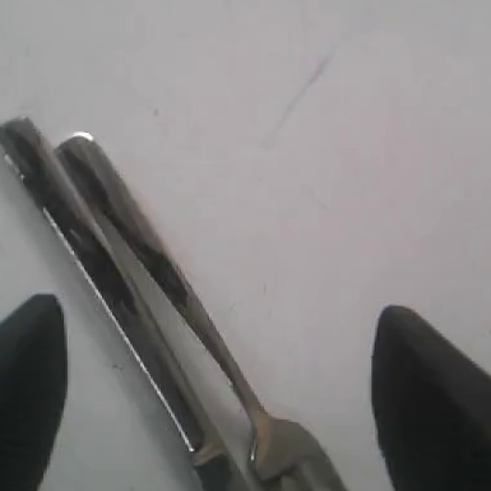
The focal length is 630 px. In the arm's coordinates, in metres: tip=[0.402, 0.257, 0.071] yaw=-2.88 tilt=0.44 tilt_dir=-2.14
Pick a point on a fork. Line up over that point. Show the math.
Fork: at (211, 339)
Spot straight below the gripper: (160, 311)
Gap right in the picture ≈ 0.016 m
Gap up in the picture ≈ -0.010 m
Picture right, in the arm's axes = (cos(yaw), sin(yaw)) = (cos(-2.88), sin(-2.88)) = (-0.966, -0.259)
Picture up, in the arm's axes = (-sin(yaw), cos(yaw)) = (0.259, -0.966)
Move = gap right × picture right + gap up × picture up = 0.016 × (-0.966, -0.259) + (-0.010) × (0.259, -0.966) = (-0.018, 0.006) m
Goal = tip + move = (0.402, 0.257) + (-0.018, 0.006) = (0.384, 0.263) m
Length of the move = √((-0.018)² + 0.006²) = 0.019 m
Lined up before moving (within 0.02 m)? 0.019 < 0.02, so yes
